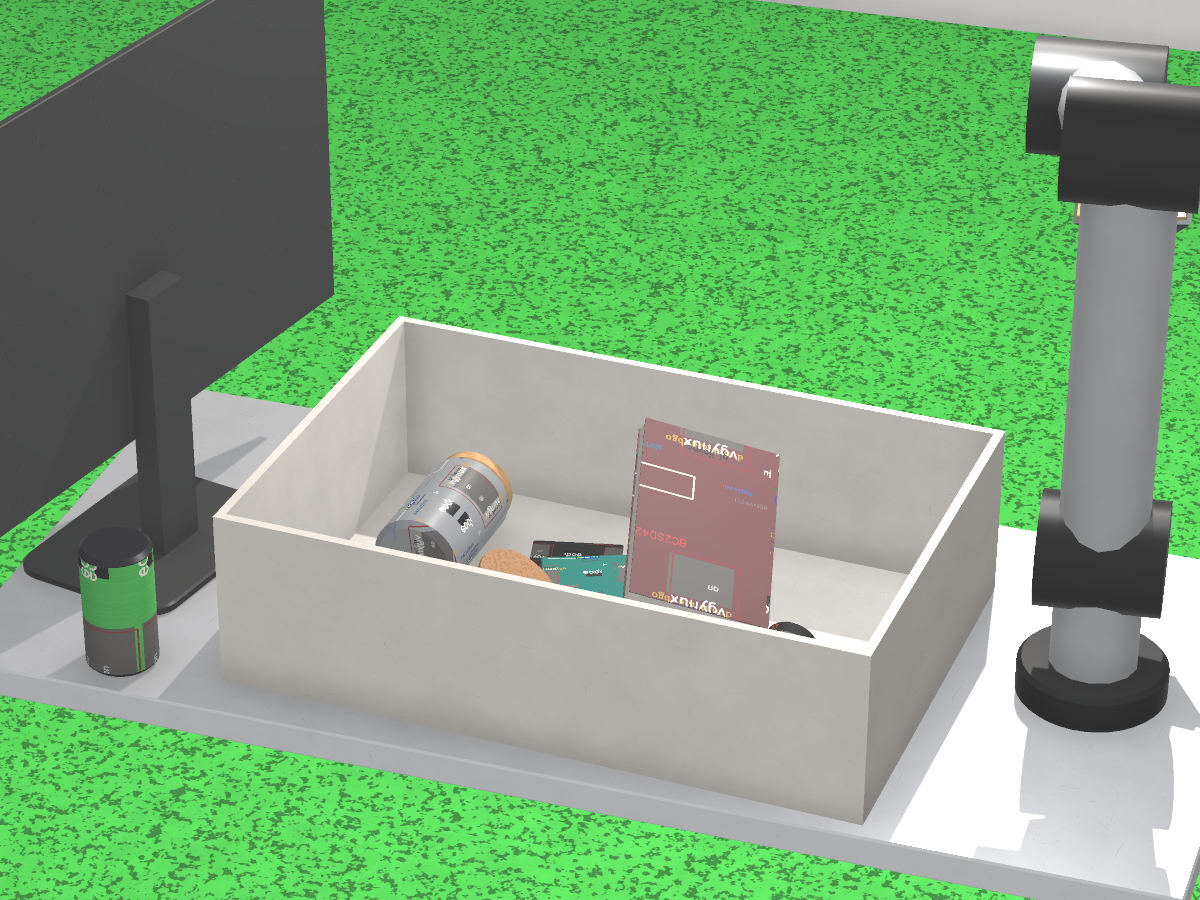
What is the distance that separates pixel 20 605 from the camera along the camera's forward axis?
11.261ft

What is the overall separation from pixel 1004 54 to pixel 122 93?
3.517 m

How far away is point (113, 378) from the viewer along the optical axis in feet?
11.105

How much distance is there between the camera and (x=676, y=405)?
3486mm

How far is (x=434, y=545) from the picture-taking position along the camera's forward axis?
339.8 centimetres

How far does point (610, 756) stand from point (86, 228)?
656 mm

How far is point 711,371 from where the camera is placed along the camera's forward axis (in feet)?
18.304

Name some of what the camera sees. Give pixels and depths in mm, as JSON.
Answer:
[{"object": "monitor", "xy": [156, 266], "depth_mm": 3400}, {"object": "can", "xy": [118, 601], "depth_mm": 3286}]

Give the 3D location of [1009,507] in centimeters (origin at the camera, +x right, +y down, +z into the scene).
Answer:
(57.6, 8.1, 524.0)

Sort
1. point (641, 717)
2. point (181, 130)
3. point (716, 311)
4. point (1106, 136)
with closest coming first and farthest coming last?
1. point (1106, 136)
2. point (641, 717)
3. point (181, 130)
4. point (716, 311)

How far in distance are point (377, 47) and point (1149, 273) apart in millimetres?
3720

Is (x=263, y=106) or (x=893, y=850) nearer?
(x=893, y=850)

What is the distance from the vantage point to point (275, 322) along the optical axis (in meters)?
3.608

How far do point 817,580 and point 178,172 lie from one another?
700 mm

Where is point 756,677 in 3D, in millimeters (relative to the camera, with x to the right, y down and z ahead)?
(131, 190, 3107)

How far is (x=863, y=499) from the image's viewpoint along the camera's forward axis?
3458mm

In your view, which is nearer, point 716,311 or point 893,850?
point 893,850

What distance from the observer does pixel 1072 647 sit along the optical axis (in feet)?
10.677
